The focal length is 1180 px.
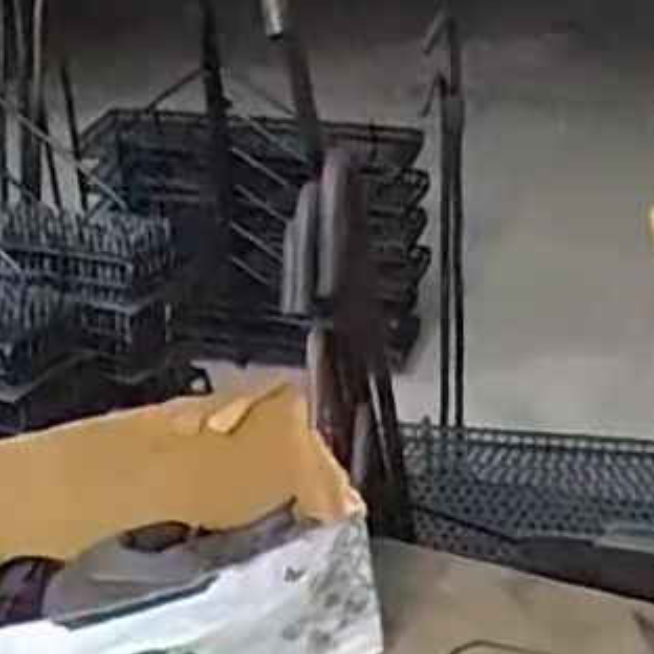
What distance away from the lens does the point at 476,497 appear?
103.1cm

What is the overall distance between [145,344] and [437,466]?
505mm

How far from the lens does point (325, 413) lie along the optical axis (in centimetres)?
74.1

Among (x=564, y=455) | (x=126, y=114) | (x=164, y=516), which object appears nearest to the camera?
(x=164, y=516)

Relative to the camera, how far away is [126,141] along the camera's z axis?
2576 mm

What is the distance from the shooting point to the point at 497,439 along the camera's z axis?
1064 millimetres

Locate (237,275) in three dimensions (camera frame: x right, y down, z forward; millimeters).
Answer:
(-175, -101, 2326)

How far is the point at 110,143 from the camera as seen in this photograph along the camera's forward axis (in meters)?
2.630

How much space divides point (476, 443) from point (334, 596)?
41.9 cm

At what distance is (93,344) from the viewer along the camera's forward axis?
1.431 meters

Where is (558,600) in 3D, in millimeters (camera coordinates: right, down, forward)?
(147, 174, 746)

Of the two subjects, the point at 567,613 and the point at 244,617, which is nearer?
the point at 244,617

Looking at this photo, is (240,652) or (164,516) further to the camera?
(164,516)

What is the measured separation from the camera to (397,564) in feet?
2.568

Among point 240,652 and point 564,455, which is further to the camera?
point 564,455

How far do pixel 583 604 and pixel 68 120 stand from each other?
4.161 feet

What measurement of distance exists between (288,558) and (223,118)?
182.6 centimetres

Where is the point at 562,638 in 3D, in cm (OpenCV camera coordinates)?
(14.3, 18.9, 71.4)

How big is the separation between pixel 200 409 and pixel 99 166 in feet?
6.311

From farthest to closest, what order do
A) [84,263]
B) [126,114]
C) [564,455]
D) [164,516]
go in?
1. [126,114]
2. [84,263]
3. [564,455]
4. [164,516]

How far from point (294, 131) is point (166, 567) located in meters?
1.599

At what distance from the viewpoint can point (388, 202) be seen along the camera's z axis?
2.128 meters

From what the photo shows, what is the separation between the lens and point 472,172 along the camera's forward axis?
7.657ft
